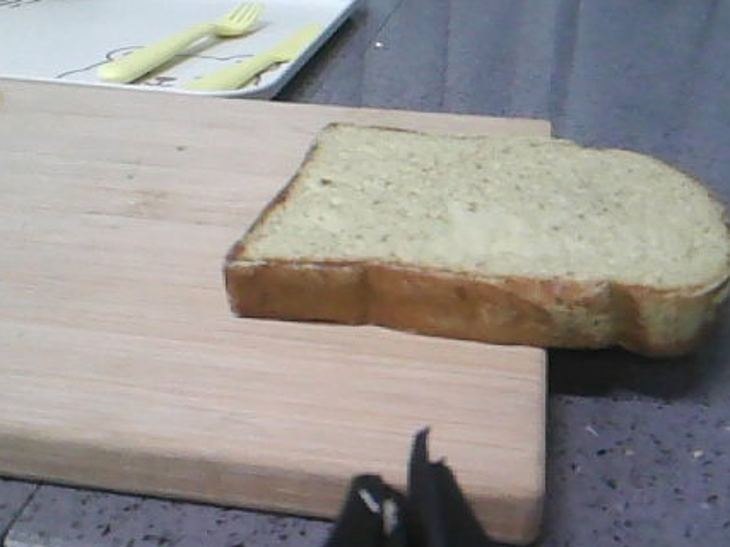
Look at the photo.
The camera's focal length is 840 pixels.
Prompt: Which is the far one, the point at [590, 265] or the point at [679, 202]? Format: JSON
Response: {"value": "point at [679, 202]"}

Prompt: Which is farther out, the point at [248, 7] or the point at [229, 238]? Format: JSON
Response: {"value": "point at [248, 7]"}

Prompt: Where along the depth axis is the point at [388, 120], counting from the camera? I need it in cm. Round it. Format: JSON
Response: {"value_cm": 39}

